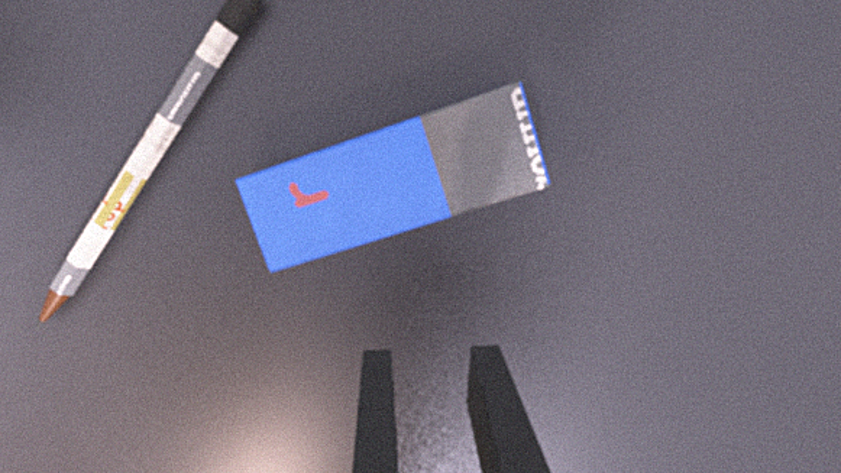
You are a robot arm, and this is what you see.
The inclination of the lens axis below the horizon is 79°.
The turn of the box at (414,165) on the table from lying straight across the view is 18°.
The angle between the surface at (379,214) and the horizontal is 0°.
